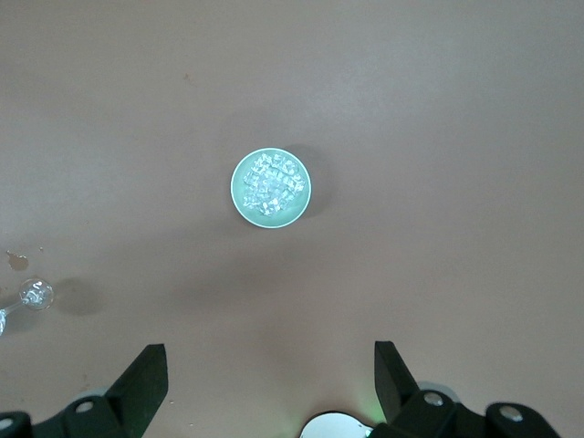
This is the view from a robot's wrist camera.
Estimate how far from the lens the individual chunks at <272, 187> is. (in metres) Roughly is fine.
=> 0.61
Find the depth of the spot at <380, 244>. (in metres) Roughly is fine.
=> 0.65
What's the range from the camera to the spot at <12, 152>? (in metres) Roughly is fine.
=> 0.66
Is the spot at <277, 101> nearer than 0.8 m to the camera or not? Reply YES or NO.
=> YES
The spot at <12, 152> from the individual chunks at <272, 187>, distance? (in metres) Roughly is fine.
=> 0.50
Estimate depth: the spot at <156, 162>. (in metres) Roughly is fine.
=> 0.64
